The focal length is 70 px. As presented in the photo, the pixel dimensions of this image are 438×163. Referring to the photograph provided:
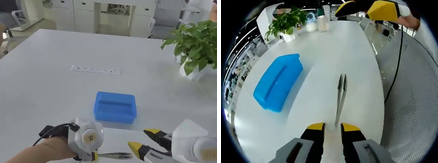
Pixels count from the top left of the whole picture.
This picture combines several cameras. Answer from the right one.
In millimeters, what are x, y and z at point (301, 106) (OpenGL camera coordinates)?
(-71, -42, -145)

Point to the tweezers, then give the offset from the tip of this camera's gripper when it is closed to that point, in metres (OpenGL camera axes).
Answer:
(342, 96), offset (0.015, 0.041, -0.036)

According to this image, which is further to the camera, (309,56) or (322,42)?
(322,42)

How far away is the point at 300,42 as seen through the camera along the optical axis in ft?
1.150

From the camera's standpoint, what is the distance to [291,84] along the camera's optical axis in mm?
170

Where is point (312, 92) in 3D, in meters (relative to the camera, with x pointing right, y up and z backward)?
(-0.049, -0.010, -0.161)

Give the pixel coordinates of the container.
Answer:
[278, 87]

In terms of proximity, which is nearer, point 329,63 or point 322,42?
point 329,63

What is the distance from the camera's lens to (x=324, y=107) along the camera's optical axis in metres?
0.142

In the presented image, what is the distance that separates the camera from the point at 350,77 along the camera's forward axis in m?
0.176

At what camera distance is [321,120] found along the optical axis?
128 millimetres

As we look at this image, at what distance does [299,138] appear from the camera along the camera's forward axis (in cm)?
10.9

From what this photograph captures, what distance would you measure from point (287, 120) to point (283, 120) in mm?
14

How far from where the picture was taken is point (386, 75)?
0.177 metres

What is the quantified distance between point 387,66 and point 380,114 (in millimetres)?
161

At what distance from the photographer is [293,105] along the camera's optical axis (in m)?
0.146

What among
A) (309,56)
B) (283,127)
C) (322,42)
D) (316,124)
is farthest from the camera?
(322,42)

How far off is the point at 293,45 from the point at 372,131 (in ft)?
1.742

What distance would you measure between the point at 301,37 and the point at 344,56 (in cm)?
44.5
